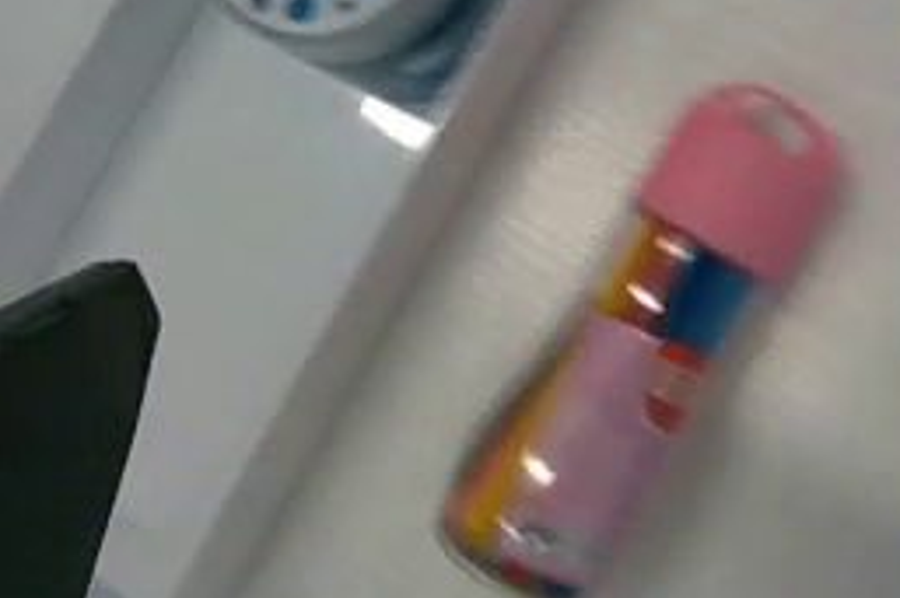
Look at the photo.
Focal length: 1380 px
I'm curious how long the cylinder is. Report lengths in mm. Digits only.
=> 134
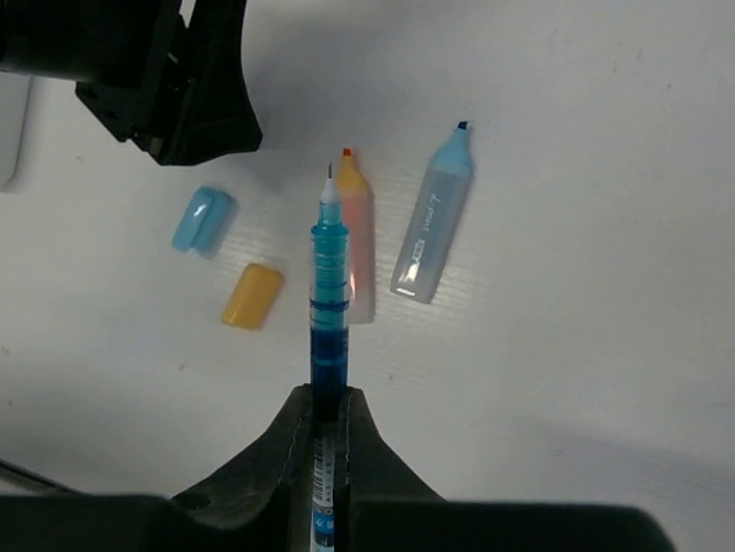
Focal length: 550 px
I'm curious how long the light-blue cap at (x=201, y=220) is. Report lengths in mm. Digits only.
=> 43
